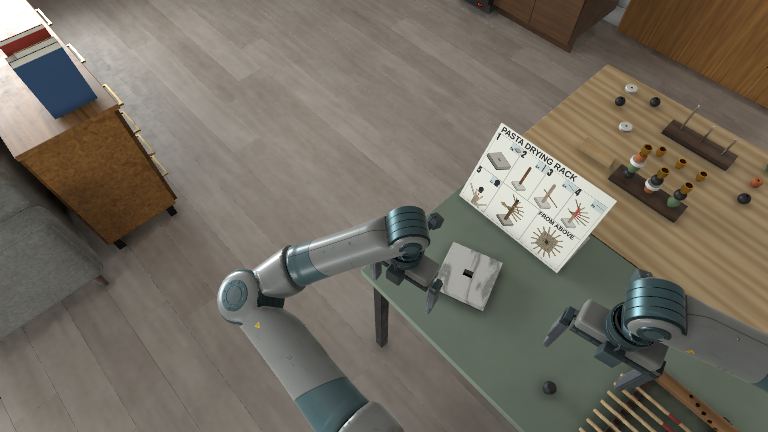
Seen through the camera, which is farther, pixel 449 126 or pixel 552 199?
pixel 449 126

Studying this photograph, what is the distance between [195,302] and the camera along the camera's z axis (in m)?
2.250

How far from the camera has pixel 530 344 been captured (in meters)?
1.356

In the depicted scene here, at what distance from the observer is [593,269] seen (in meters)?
1.487

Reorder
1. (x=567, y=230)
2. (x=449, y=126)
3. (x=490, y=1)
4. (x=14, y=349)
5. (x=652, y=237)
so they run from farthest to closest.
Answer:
(x=490, y=1)
(x=449, y=126)
(x=14, y=349)
(x=652, y=237)
(x=567, y=230)

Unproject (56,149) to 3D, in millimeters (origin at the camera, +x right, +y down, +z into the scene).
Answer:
(-1286, -261, 1800)

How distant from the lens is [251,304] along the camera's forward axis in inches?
32.55

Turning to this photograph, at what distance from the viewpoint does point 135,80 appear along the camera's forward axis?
10.168ft

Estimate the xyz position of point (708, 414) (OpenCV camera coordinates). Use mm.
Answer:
(853, 522, 1205)

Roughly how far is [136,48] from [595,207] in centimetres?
328.9

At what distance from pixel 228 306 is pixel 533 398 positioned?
0.893 m

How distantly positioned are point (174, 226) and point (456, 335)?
1.776 m

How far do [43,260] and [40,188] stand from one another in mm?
420

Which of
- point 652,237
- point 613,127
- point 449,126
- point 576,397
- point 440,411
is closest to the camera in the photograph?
point 576,397

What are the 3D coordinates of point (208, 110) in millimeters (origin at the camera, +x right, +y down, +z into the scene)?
(-1130, -679, 2949)

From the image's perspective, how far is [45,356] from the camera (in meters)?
2.109

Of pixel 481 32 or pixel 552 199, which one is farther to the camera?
pixel 481 32

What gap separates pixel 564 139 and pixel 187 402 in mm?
1931

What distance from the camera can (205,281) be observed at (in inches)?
90.95

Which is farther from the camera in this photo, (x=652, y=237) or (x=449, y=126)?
(x=449, y=126)

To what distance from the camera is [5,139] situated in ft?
5.723

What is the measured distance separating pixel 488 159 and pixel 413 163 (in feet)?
3.949

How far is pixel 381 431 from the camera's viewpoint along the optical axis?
68.9 centimetres
